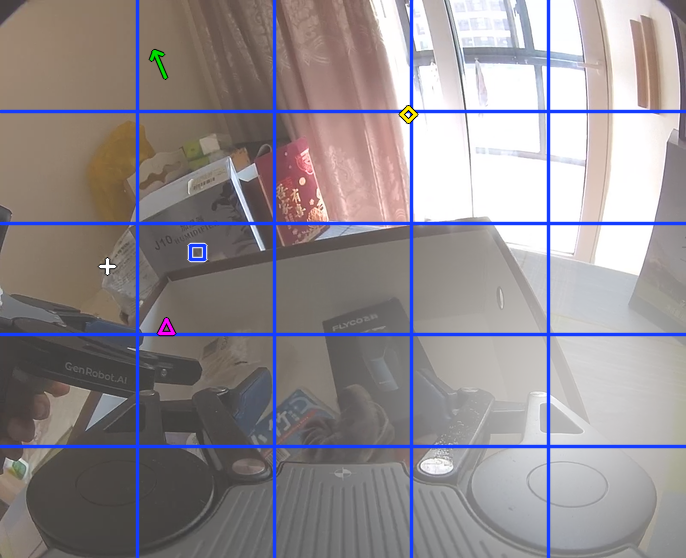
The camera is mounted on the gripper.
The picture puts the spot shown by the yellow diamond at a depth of 45 inches.
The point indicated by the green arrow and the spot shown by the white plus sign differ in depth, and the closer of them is the spot shown by the white plus sign.
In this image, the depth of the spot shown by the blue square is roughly 13 inches.
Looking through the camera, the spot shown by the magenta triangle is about 12 inches away.
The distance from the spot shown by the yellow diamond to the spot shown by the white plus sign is 51 inches.
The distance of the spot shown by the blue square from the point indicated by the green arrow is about 69 inches.
